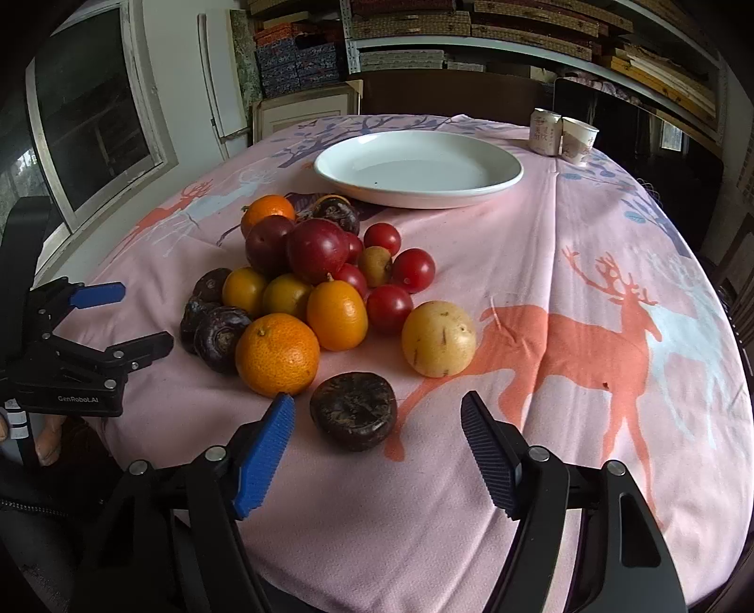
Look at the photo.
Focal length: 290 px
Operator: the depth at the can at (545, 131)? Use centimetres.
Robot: 38.2 centimetres
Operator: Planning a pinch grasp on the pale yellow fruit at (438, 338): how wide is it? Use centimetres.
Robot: 4.0 centimetres
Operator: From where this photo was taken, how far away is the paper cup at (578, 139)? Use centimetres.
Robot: 34.8 centimetres
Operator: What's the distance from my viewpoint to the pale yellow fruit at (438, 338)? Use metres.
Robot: 0.141 metres
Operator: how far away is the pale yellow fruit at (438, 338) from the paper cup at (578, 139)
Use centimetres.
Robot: 51.1 centimetres
